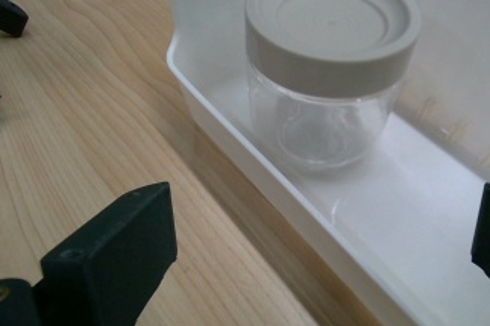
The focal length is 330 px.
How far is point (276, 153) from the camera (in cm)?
19.7
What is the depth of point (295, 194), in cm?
13.6
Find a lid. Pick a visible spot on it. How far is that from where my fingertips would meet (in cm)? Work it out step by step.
Where the fingertips would meet: at (319, 196), depth ≈ 11.2 cm
Lid: at (328, 43), depth ≈ 14.3 cm
Forward = object depth − fingertip depth = 14.3 − 11.2 = 3.1 cm
Right of the fingertips ≈ 0.6 cm
Down from the fingertips ≈ -6.5 cm
Straight-line distance = √(forward² + right² + down²) = √(3.1² + 0.6² + (-6.5)²) = 7.2 cm
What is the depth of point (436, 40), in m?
0.200
